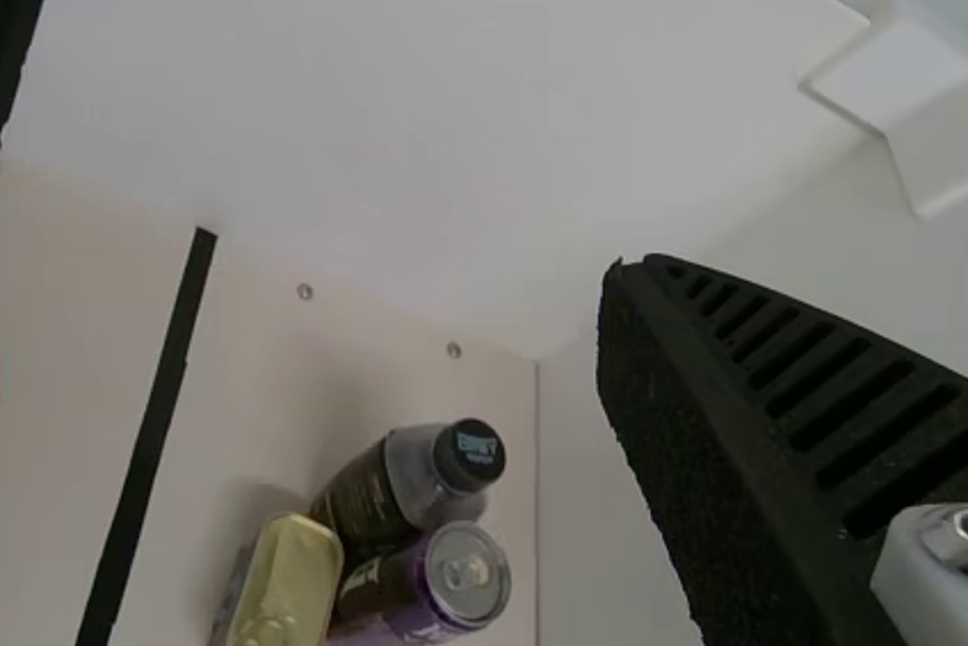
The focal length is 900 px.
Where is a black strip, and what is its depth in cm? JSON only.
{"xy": [142, 480], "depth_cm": 57.7}
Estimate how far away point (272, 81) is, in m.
0.578
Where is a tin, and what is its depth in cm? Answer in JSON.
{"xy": [279, 608], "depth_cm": 52.8}
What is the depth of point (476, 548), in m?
0.490
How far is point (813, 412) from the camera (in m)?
0.081
